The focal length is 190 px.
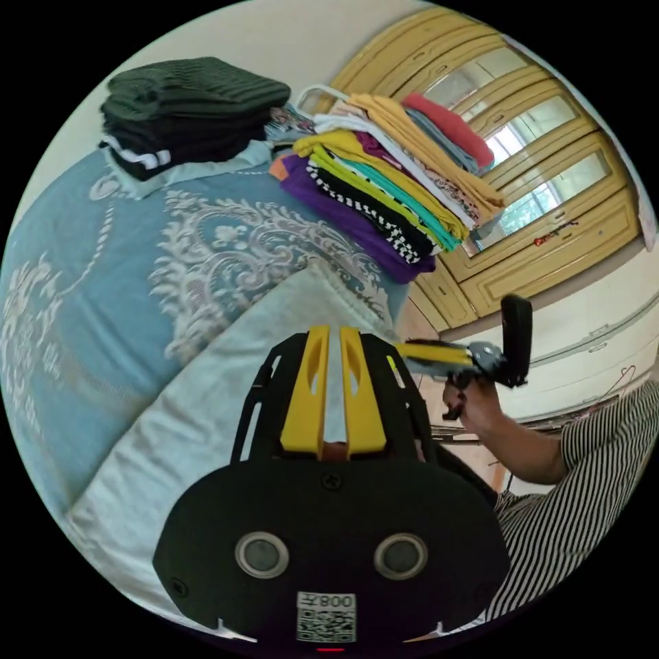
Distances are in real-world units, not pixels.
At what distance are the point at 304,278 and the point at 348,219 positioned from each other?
0.621ft

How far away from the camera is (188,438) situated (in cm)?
15.0

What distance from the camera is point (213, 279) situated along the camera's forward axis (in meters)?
0.239

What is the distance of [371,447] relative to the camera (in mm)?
61

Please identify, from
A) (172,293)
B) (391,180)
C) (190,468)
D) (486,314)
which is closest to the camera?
(190,468)

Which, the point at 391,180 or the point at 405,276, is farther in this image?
the point at 405,276

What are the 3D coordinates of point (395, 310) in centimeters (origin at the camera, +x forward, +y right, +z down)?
(42.5, 14.5, -5.6)

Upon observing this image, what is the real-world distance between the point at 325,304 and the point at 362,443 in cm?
26.4

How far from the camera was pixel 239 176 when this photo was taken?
0.314 metres

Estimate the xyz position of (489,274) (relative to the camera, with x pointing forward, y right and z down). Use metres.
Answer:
(1.053, 1.112, -0.428)

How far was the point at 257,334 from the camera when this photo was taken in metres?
0.238

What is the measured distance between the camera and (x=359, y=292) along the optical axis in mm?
369

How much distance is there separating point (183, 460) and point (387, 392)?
0.708 ft

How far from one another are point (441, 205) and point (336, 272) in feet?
0.833

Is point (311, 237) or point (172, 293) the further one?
point (311, 237)

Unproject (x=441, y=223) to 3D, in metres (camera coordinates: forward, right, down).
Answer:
(0.316, 0.222, -0.225)

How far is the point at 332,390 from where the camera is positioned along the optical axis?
0.272m

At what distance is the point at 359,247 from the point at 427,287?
3.895 ft

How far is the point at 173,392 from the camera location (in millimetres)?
157

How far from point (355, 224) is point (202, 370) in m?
0.390

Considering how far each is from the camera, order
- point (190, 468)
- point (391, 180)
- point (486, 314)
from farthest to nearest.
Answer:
point (486, 314) > point (391, 180) > point (190, 468)

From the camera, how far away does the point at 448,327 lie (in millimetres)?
1572
